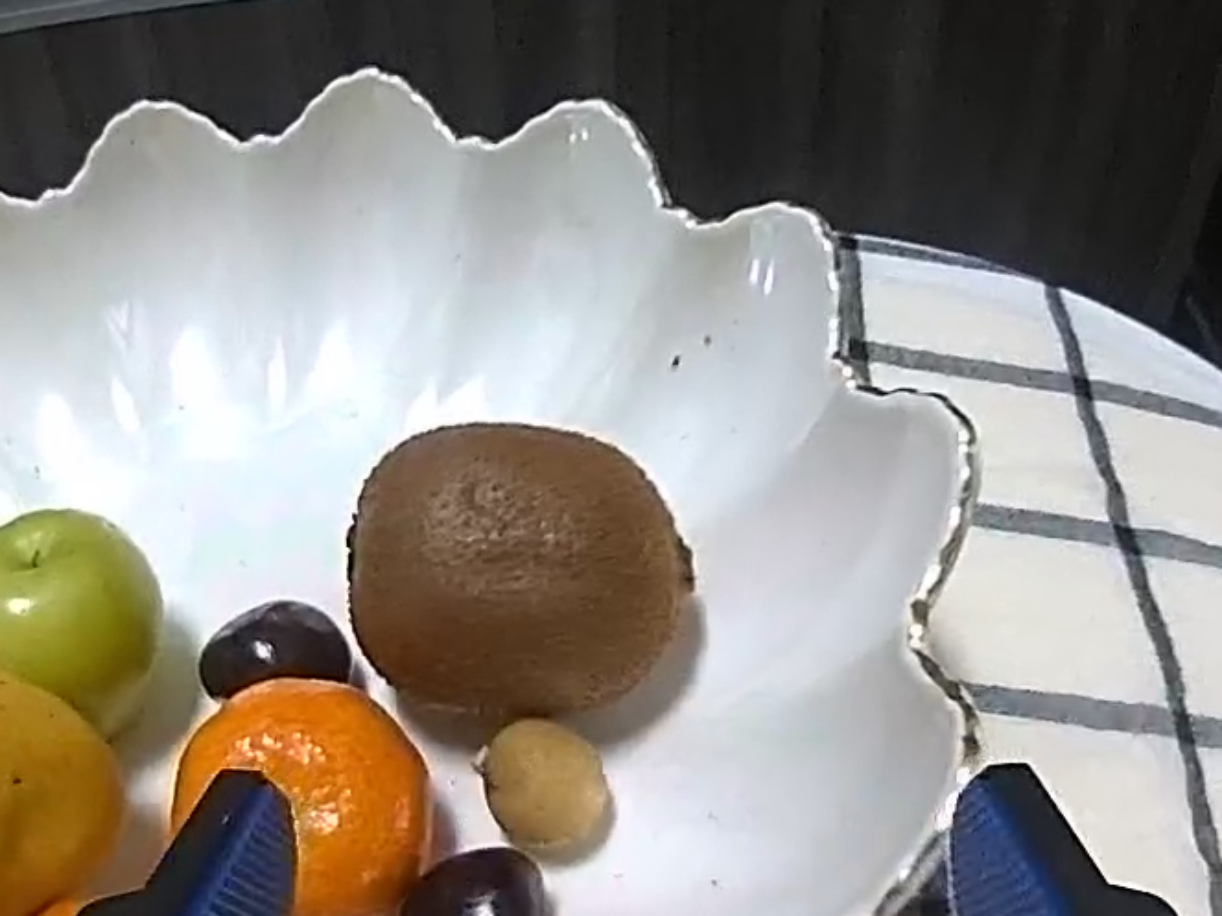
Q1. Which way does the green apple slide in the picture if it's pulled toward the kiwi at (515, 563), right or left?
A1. right

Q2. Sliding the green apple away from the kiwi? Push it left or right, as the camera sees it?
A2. left

